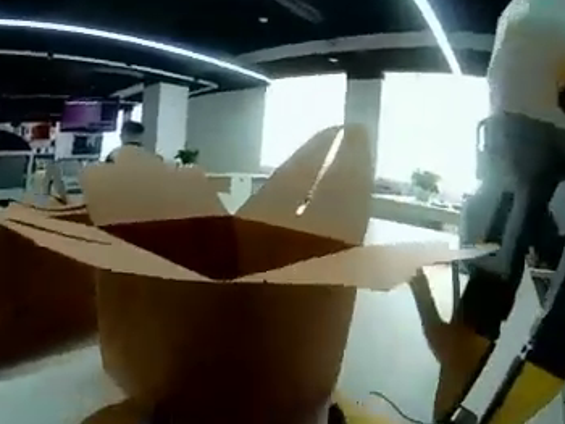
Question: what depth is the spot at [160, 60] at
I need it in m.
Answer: 4.616

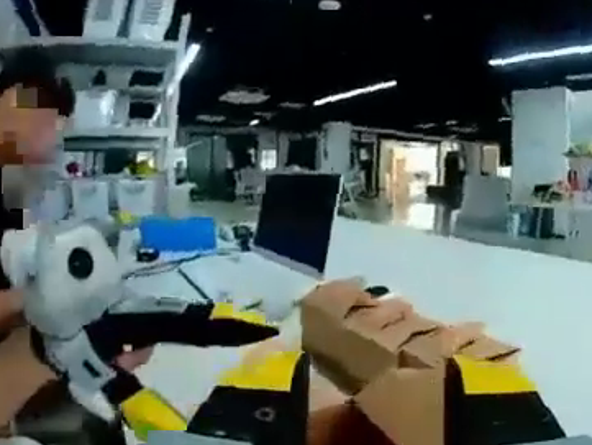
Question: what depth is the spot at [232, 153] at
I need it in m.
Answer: 6.064

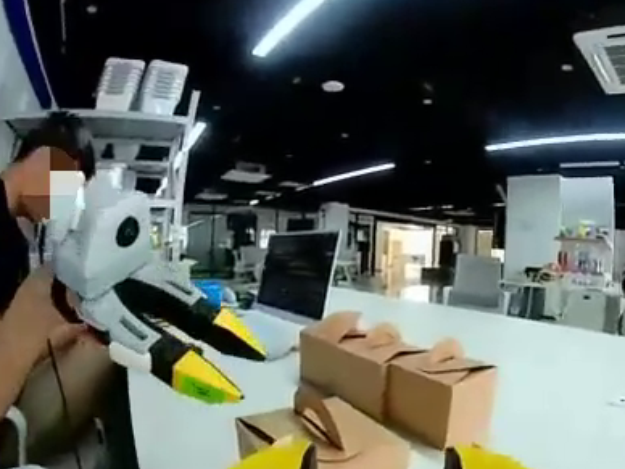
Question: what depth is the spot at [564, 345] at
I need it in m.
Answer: 0.654

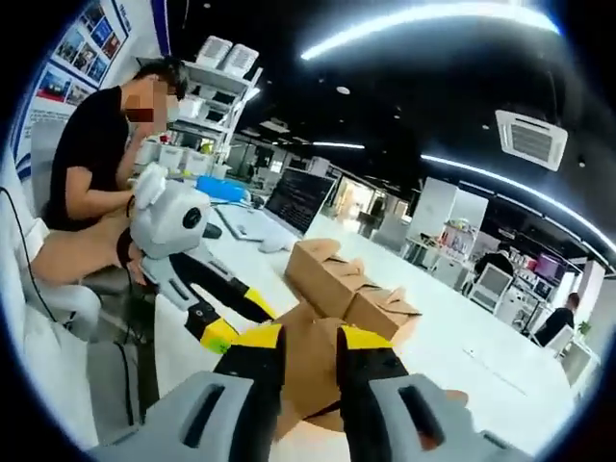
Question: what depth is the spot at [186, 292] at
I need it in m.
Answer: 0.149

